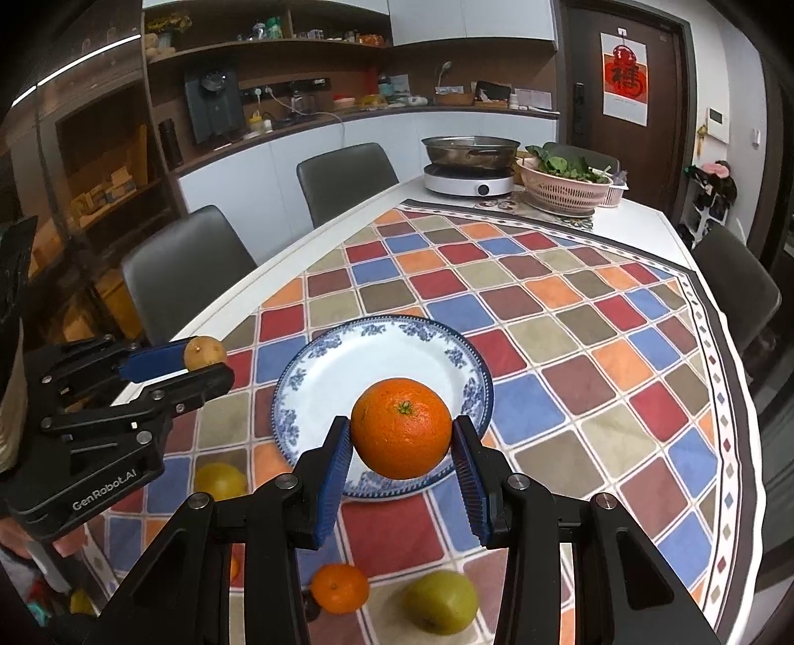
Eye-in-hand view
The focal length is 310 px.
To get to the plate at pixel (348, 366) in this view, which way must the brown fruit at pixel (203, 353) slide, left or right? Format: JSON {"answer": "right"}
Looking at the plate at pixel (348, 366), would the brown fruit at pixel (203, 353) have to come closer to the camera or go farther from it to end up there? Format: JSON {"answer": "farther"}
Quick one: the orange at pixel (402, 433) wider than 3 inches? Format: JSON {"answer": false}
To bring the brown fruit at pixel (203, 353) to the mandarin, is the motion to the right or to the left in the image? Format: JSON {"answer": "right"}
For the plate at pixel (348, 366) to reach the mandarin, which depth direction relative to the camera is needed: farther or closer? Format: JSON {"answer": "closer"}
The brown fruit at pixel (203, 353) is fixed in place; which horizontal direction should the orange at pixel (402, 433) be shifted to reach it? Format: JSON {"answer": "left"}
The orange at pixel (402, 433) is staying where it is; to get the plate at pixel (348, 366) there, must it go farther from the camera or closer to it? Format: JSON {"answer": "closer"}
